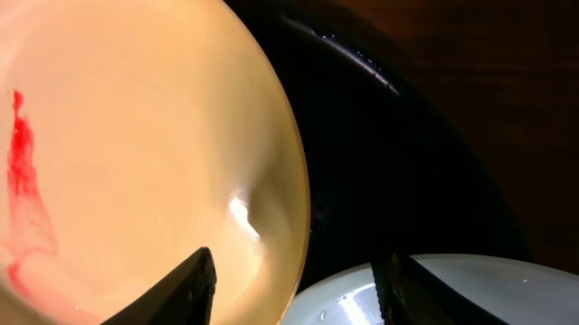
[request] In 3D, how far are the fingertips from the black tray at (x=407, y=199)?
[reply] 56 millimeters
